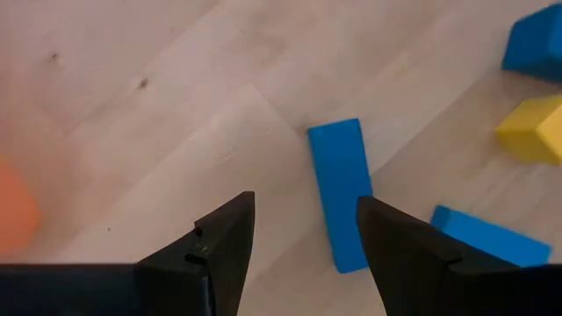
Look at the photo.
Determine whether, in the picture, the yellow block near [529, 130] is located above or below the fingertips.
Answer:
The yellow block near [529, 130] appears above the fingertips in the picture.
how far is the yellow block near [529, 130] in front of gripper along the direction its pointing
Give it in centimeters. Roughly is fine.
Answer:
Roughly 6 centimeters ahead of the tips.
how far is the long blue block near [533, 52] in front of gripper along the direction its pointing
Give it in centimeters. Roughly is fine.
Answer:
Roughly 8 centimeters ahead of the tips.
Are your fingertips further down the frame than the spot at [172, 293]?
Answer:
No.
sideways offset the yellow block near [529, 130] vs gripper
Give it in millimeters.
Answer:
From here, 130 millimeters right.
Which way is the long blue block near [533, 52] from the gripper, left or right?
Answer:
My answer: right.
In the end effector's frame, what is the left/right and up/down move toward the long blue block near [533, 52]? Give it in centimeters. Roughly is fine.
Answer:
It's 13 centimeters right and 6 centimeters up in the gripper's frame.
